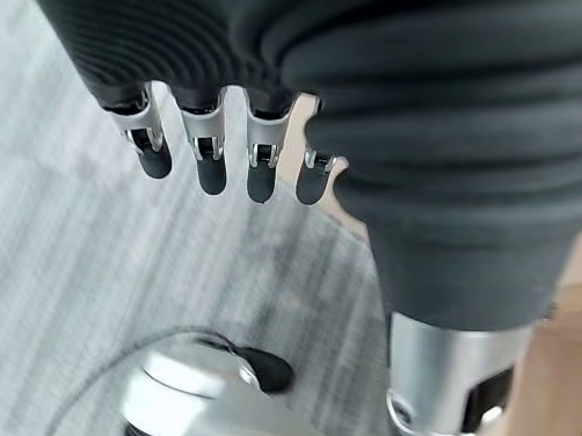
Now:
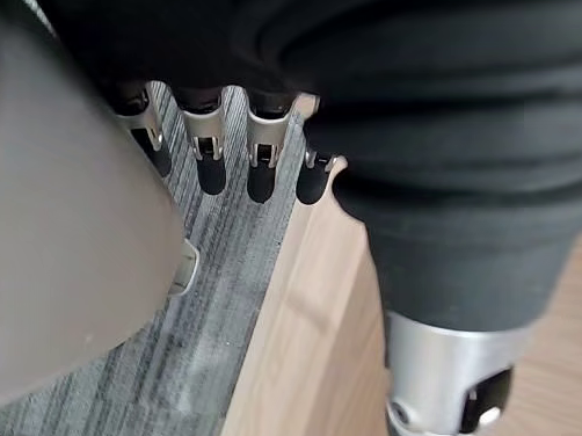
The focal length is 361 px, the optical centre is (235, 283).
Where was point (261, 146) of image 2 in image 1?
on the gripper
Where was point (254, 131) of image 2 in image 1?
on the gripper
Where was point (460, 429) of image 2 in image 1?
on the gripper
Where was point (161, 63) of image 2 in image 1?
on the gripper
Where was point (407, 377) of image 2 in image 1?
on the gripper
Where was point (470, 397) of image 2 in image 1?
on the gripper
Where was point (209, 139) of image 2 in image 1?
on the gripper
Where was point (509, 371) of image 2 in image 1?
on the gripper
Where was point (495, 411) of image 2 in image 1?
on the gripper
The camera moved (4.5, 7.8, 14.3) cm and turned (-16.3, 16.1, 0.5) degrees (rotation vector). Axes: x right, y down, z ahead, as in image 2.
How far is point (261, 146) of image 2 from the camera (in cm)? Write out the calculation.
Same point in image 1: it moves with the camera, so can't triangulate
Depth ≈ 15.5 cm
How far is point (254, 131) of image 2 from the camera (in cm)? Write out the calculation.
Same point in image 1: it moves with the camera, so can't triangulate
Depth ≈ 14.8 cm
